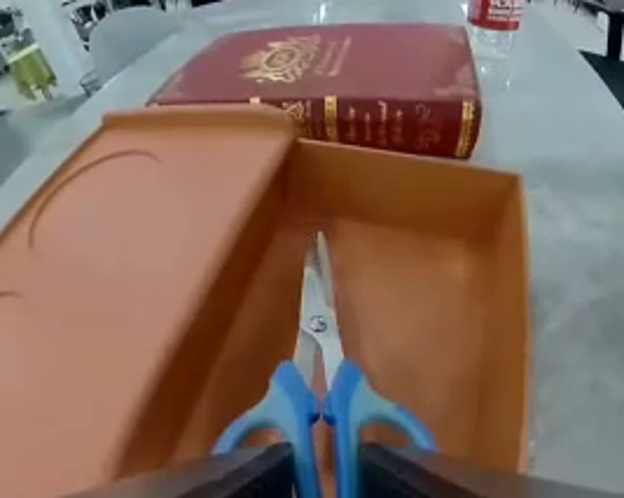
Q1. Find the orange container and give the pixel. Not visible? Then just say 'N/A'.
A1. (475, 314)

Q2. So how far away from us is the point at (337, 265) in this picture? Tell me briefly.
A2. The camera is separated from the point at (337, 265) by 7.8 inches.

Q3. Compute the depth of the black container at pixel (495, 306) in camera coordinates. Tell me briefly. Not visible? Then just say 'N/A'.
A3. N/A

